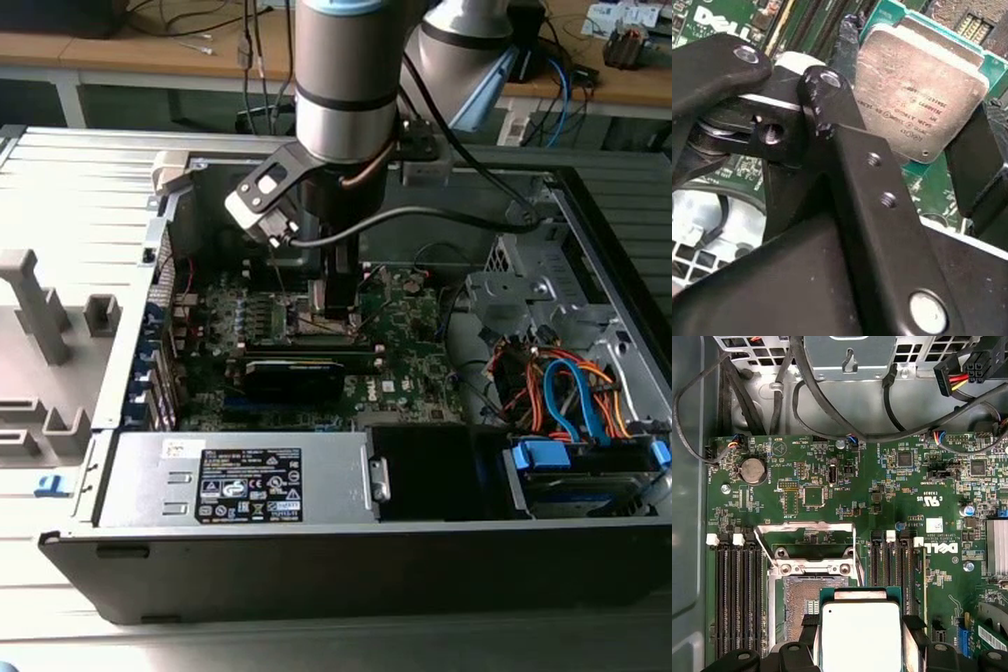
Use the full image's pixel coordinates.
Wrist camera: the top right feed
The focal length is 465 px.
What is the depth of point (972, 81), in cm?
14.4
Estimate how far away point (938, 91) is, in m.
0.146
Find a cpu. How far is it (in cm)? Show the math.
Location: (918, 84)
Edge pixels: (858, 52), (968, 117)
Size in the image = sqrt((968 - 858)^2 + (117 - 52)^2) = 128 px
Actual size ≈ 4.1 cm
Distance = focal length * actual size / size in the image = 465 * 4.1 / 128 = 14.9 cm
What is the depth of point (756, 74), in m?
0.104
